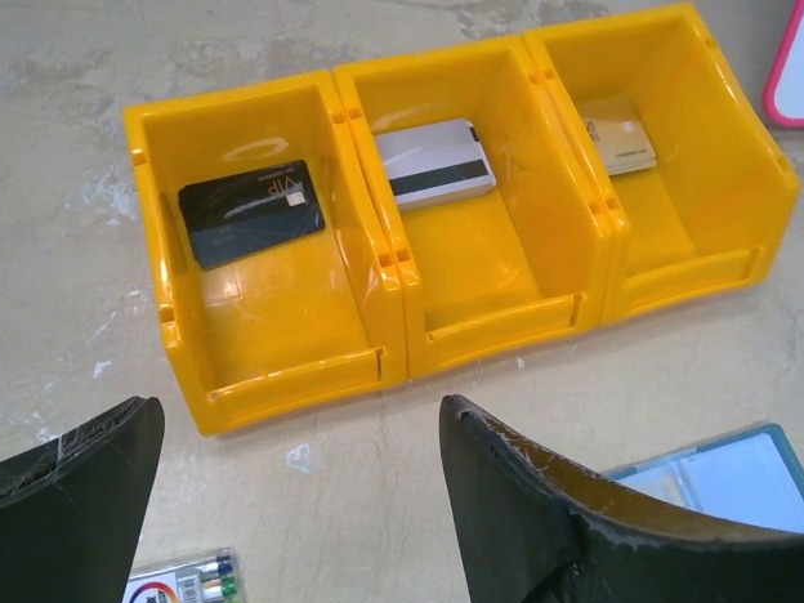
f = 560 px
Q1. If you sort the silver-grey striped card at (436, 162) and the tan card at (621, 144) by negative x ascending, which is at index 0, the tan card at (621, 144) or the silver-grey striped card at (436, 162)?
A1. the tan card

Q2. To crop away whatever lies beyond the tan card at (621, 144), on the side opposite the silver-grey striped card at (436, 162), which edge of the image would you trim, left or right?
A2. right

